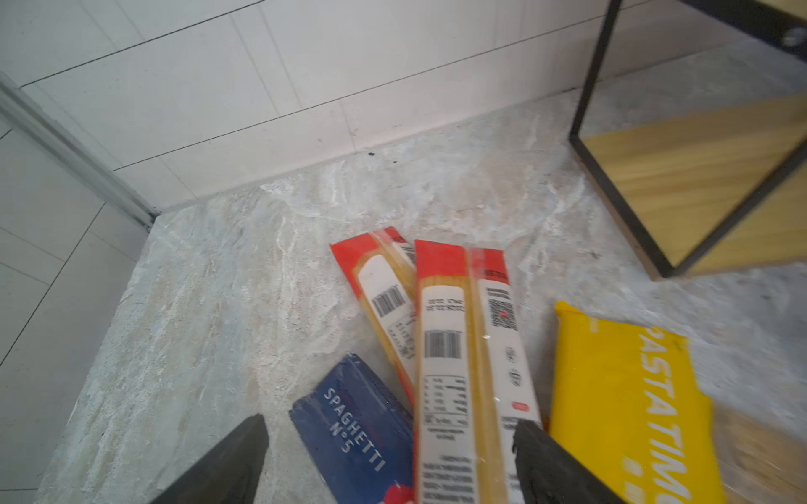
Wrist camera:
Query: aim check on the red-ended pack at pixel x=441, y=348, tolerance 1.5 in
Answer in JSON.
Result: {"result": false}
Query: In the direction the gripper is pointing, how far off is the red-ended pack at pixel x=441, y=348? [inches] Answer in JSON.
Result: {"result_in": 4.0}
